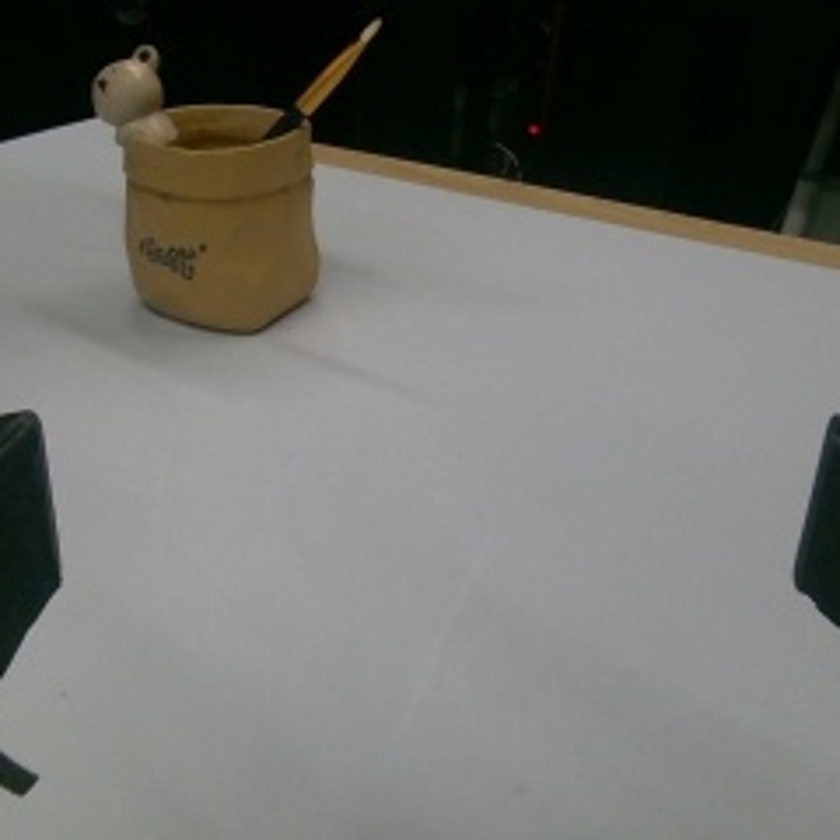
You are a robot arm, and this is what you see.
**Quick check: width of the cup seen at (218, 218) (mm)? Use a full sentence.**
The real width of the cup seen at (218, 218) is roughly 75 mm.

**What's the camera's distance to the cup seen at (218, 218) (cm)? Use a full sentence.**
In camera coordinates, the cup seen at (218, 218) has a depth of 29.3 cm.

